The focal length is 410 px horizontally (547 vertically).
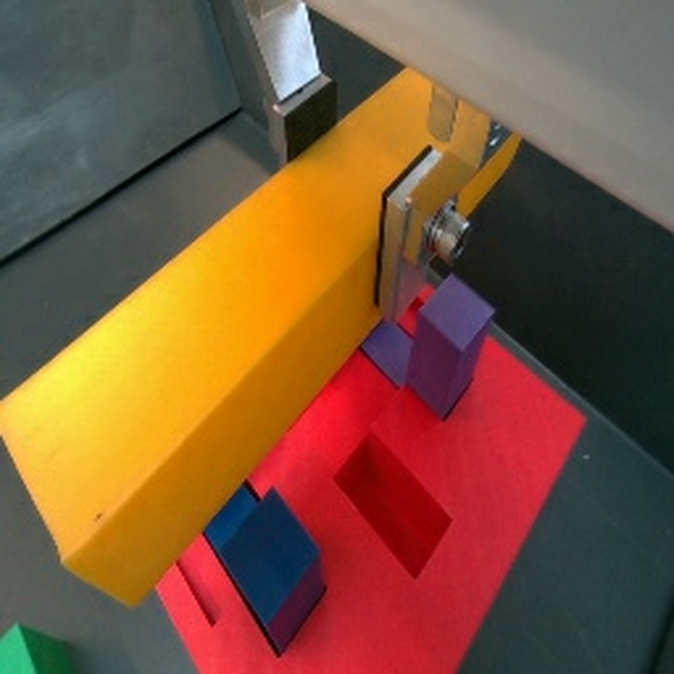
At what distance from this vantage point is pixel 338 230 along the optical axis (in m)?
0.119

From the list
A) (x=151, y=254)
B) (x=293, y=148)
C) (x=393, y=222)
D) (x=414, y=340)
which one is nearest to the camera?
(x=393, y=222)

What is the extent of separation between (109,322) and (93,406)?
18 mm

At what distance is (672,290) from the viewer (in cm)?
24.8

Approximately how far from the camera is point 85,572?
0.084m

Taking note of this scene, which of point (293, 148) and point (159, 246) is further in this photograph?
point (159, 246)

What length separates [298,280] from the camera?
0.363 ft

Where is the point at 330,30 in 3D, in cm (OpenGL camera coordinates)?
(0.1, 20.6, -36.6)

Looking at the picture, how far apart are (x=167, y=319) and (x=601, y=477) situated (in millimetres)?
312

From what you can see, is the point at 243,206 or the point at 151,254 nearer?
the point at 243,206

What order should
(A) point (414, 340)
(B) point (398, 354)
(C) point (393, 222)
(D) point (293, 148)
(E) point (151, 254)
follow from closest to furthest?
(C) point (393, 222) → (D) point (293, 148) → (A) point (414, 340) → (B) point (398, 354) → (E) point (151, 254)

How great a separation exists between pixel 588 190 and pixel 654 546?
18.1 centimetres

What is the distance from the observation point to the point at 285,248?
115 millimetres

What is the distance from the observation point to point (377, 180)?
0.423 feet

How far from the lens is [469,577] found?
21.1cm

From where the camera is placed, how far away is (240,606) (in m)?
0.207

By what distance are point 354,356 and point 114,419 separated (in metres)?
0.207

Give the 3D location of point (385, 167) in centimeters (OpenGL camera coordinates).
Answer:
(1.8, 4.1, -13.2)

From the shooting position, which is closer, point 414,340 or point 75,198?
point 414,340

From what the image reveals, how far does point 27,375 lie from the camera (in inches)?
13.26

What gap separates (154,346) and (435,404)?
0.186m

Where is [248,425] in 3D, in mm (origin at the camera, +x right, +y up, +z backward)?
(-21, -17, -108)

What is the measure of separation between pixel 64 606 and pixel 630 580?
360 mm
